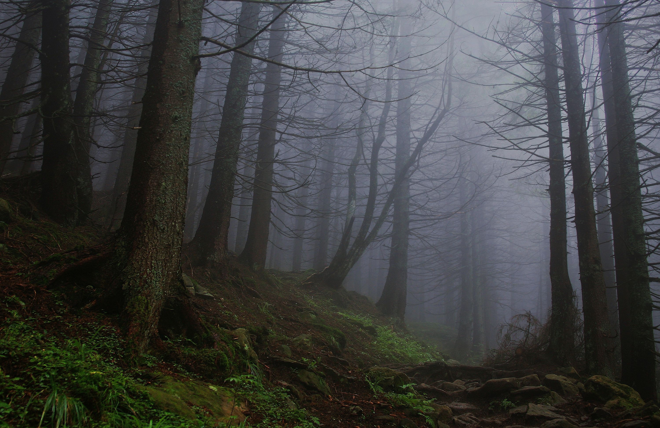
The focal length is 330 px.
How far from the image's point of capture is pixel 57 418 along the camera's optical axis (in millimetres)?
1676

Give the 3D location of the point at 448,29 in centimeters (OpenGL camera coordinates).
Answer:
(562, 875, -1577)

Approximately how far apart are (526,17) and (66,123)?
32.9 ft

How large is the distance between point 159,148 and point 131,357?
1.95m

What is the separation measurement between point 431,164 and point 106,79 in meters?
10.5

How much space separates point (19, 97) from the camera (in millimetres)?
5445

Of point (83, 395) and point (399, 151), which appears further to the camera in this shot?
point (399, 151)

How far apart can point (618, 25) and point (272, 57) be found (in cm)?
838

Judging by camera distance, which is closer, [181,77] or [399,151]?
[181,77]

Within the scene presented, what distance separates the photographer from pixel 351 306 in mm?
10961

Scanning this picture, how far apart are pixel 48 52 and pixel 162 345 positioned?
5.81 meters

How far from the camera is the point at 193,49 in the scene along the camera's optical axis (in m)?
3.81

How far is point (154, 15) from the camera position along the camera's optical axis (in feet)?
44.7

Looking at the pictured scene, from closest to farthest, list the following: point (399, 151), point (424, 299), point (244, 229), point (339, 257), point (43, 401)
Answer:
point (43, 401) < point (339, 257) < point (399, 151) < point (244, 229) < point (424, 299)

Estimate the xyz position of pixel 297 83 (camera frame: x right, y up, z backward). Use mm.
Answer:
(-834, 3378, -8633)

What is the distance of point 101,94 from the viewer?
28.4 ft

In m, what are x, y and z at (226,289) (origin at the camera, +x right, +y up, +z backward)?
(-1.95, -1.42, -6.30)

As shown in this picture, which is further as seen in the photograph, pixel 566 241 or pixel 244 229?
pixel 244 229

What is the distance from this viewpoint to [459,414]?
467 cm

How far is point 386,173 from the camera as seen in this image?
1359 centimetres

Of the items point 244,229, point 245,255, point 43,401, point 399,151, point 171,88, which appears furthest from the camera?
point 244,229

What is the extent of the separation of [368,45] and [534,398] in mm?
14601

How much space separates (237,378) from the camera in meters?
3.10
